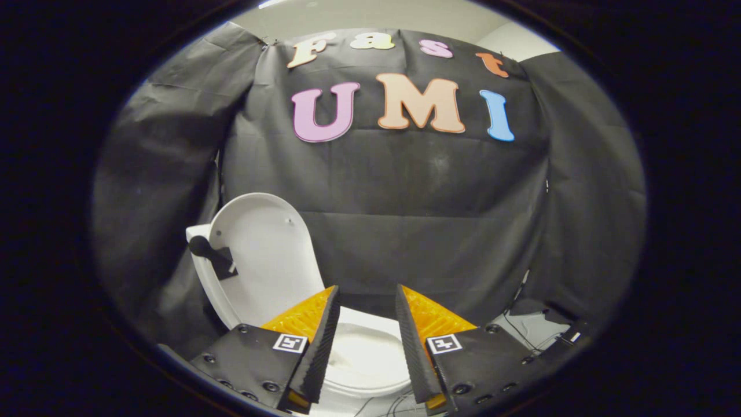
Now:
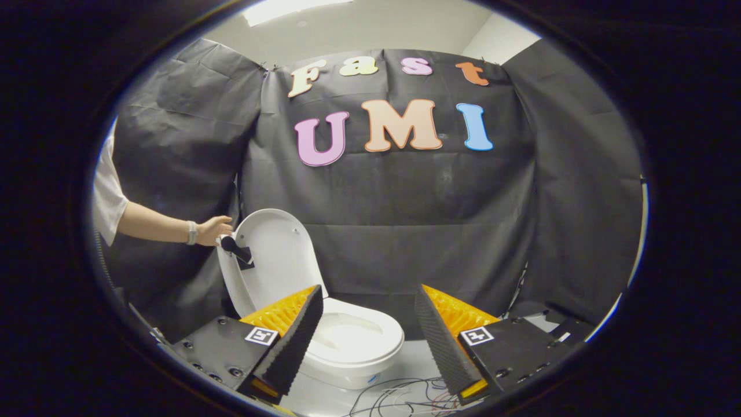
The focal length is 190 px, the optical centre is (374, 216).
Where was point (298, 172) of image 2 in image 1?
[292, 149]
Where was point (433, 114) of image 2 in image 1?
[456, 96]
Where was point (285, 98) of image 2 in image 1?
[283, 69]
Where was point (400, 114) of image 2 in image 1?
[421, 91]
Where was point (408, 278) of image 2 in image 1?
[416, 276]
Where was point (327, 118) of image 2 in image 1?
[333, 89]
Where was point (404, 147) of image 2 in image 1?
[424, 127]
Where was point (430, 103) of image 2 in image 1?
[454, 84]
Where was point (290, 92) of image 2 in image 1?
[291, 63]
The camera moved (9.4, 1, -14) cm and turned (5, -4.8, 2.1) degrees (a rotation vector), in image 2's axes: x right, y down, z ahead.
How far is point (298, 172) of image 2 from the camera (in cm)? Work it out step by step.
Match in image 1: (292, 149)
Lens distortion: too large to triangulate
Estimated depth ~ 89.3 cm
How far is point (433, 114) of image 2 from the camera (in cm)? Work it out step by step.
Match in image 1: (456, 96)
Lens distortion: too large to triangulate
Estimated depth ~ 75.0 cm
